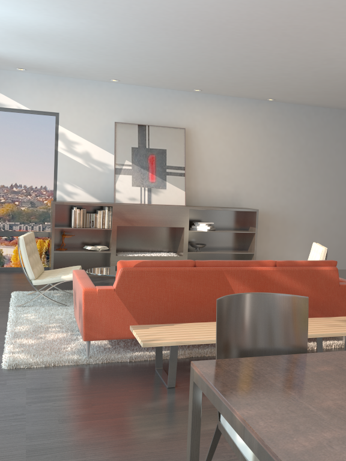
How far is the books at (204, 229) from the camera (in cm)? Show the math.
Endpoints: (189, 229), (215, 229)
Real size ≈ 44.3 cm
Size in pixels = 215 − 189 = 26 px
Focal length ≈ 530 px
Distance = focal length × real size ÷ size in pixels = 530 × 44.3 ÷ 26 = 903.0 cm
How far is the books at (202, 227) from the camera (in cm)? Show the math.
Endpoints: (191, 227), (214, 227)
Real size ≈ 40.3 cm
Size in pixels = 214 − 191 = 23 px
Distance = focal length × real size ÷ size in pixels = 530 × 40.3 ÷ 23 = 928.7 cm
